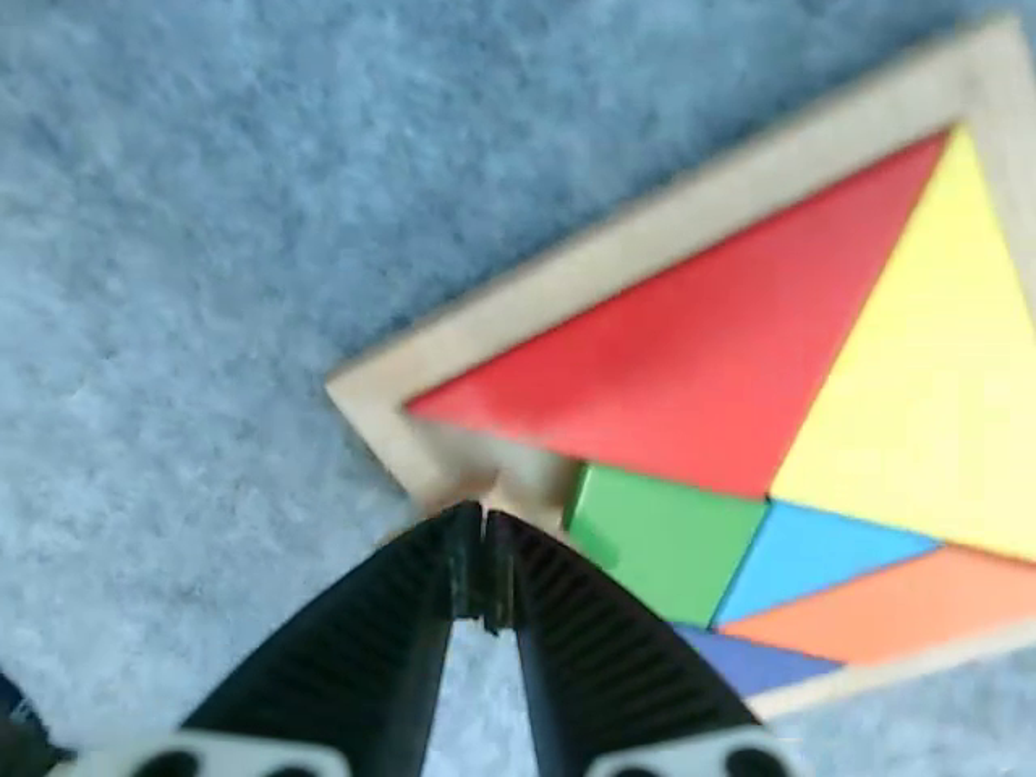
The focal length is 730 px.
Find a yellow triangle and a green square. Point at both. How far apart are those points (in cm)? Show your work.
Yellow triangle: at (915, 437), depth ~ 12.7 cm
Green square: at (667, 538), depth ~ 14.2 cm
Offset in the image plane ~ 4.5 cm
Depth offset = 14.2 - 12.7 = 1.5 cm
Total distance = sqrt(offset in the image plane**2 + depth offset**2) = sqrt(4.5**2 + 1.5**2) = 4.7 cm
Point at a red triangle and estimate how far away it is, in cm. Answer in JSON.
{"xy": [688, 379], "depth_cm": 12.5}
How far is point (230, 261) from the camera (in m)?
0.131
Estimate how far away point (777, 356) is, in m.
0.121
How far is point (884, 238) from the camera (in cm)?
11.0
